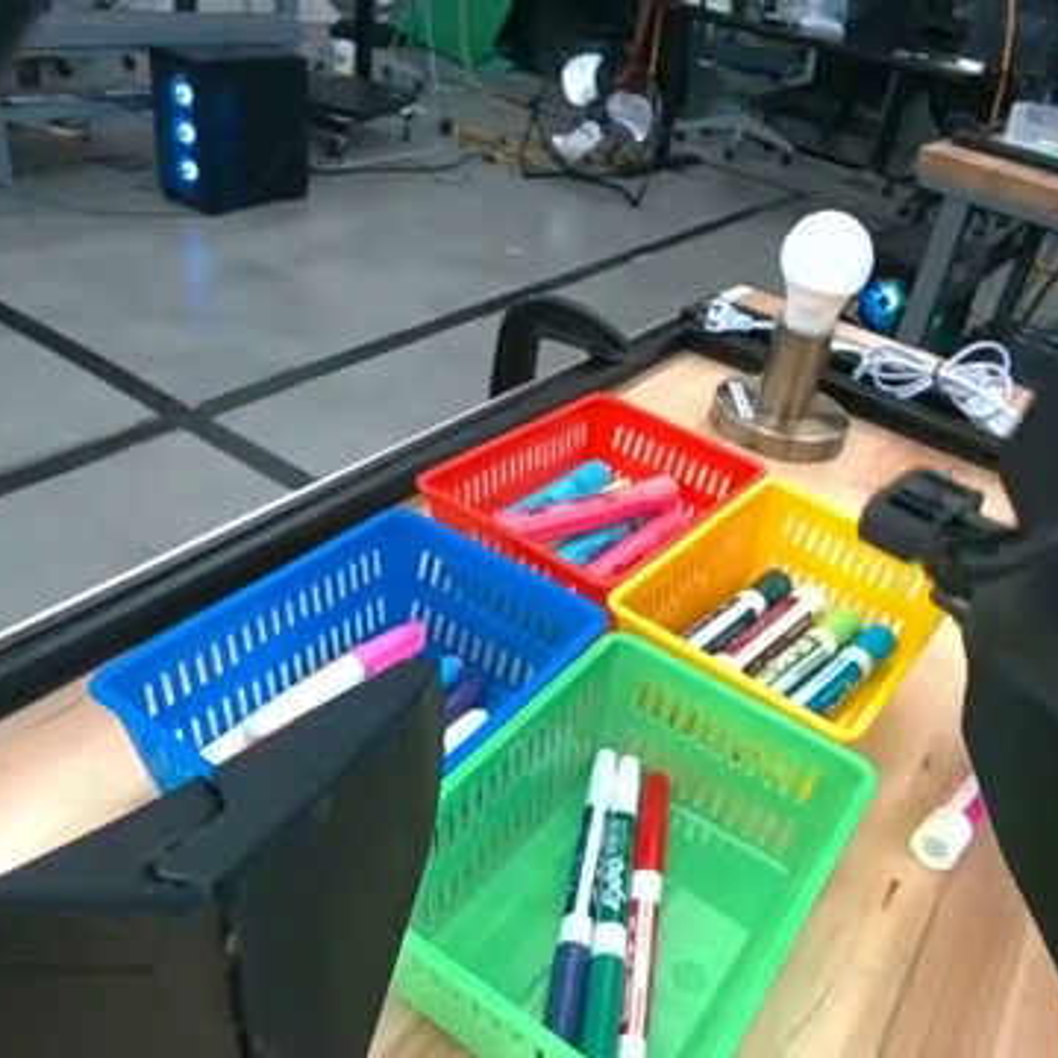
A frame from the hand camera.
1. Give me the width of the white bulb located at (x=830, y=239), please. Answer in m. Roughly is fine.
about 0.06 meters
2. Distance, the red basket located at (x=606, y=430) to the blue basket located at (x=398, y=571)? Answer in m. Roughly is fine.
about 0.18 meters
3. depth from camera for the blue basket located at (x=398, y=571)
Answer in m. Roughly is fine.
about 0.42 meters
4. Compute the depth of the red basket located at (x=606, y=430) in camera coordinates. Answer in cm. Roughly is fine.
about 55 centimeters
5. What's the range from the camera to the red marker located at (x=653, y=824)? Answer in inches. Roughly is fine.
about 14 inches
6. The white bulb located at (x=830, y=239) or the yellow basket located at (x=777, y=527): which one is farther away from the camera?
the white bulb
